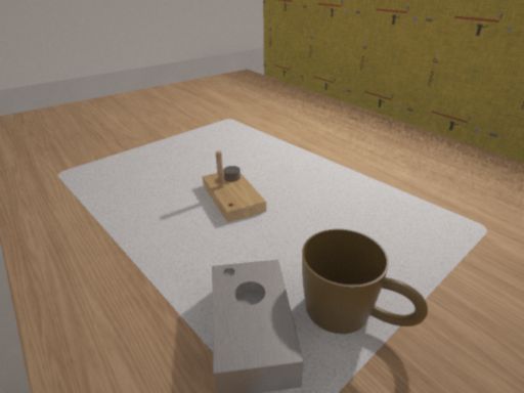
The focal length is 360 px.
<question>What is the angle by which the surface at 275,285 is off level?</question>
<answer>0°</answer>
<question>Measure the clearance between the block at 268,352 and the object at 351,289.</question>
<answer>16 mm</answer>
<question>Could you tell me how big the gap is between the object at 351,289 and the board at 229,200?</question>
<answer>140 mm</answer>
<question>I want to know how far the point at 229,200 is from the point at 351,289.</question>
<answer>235 mm</answer>
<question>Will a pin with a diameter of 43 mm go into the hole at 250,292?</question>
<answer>nope</answer>
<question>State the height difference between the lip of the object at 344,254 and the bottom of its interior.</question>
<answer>62 mm</answer>
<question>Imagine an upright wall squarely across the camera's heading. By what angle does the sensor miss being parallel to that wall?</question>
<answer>33°</answer>
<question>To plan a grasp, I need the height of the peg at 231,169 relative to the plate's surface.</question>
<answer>14 mm</answer>
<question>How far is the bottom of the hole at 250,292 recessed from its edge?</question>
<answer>11 mm</answer>
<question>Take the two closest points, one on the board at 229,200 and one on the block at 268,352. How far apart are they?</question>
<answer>112 mm</answer>
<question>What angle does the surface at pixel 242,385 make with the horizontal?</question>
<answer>90°</answer>
